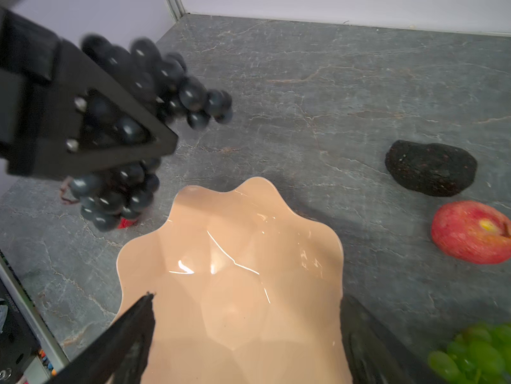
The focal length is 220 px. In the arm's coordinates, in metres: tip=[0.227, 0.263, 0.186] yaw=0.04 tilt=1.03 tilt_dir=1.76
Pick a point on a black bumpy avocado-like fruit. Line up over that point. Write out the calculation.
Black bumpy avocado-like fruit: pixel (430, 168)
Spot straight below the gripper: (279, 317)
Gap right in the image: about 0.175 m
Gap up in the image: about 0.125 m
Image right, in the arm's axes = (cos(yaw), sin(yaw)) = (cos(0.04), sin(0.04)) = (0.999, 0.040)
Image up, in the arm's axes = (-sin(yaw), cos(yaw)) = (-0.040, 0.999)
Move = gap right * image right + gap up * image up = 0.175 * (0.999, 0.040) + 0.125 * (-0.040, 0.999) = (0.170, 0.132) m
Target = tip + move = (0.227, 0.263) + (0.170, 0.132) = (0.397, 0.395) m
Length of the move = sqrt(0.170^2 + 0.132^2) = 0.215 m
Lined up before the move (within 0.02 m)? 0.215 >= 0.02, so no
